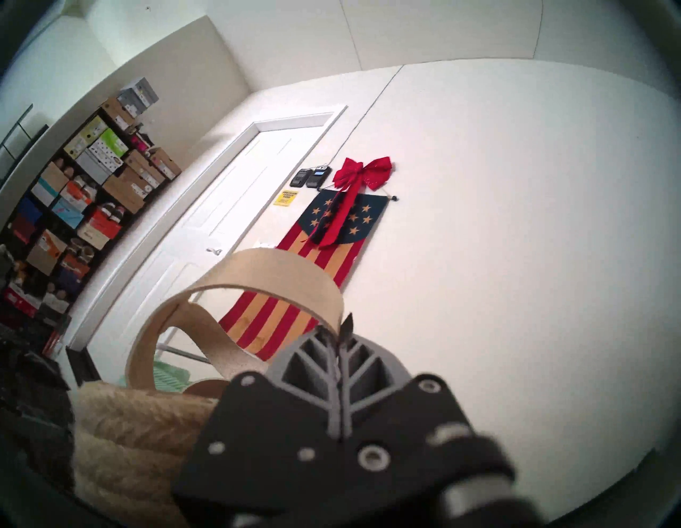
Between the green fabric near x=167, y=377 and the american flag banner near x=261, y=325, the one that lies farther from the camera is the american flag banner.
